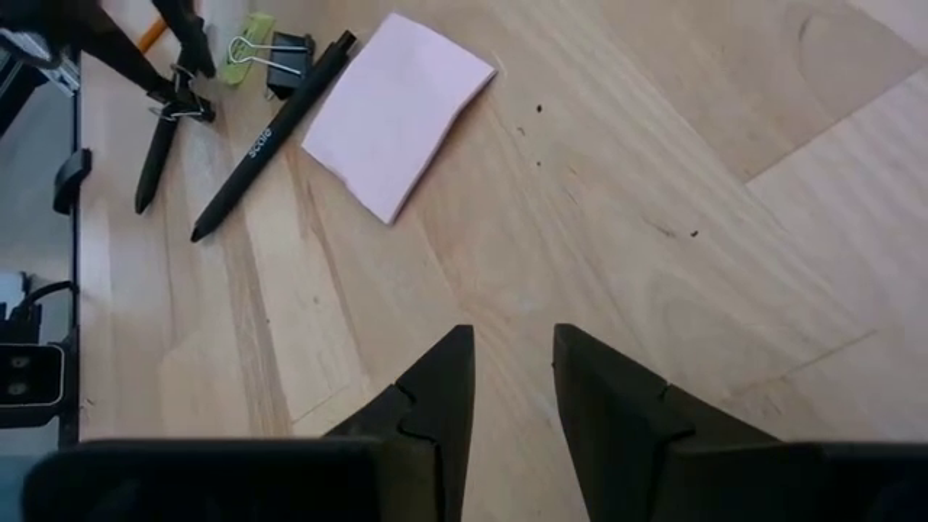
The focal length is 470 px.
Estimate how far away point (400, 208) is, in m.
0.19
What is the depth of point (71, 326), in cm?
33.3
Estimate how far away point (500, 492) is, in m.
0.14
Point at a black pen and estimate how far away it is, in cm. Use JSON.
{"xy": [334, 60], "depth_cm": 23.2}
